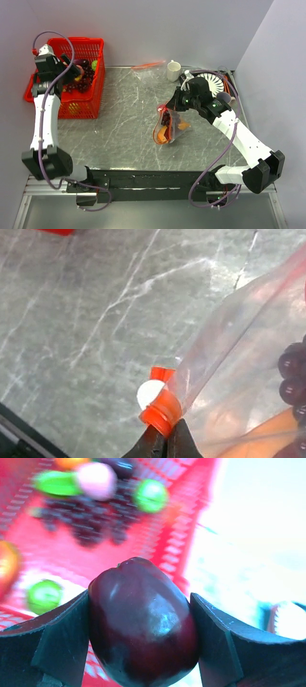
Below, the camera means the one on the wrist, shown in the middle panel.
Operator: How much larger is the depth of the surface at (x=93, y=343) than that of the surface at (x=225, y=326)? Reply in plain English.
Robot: by 4.6 inches
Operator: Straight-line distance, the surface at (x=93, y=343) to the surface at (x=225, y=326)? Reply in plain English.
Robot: Approximately 7.7 inches.
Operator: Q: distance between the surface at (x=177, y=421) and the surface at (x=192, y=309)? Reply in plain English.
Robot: 12.1 inches or so.
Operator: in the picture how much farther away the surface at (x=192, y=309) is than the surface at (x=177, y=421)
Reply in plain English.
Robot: It's 11.8 inches deeper.
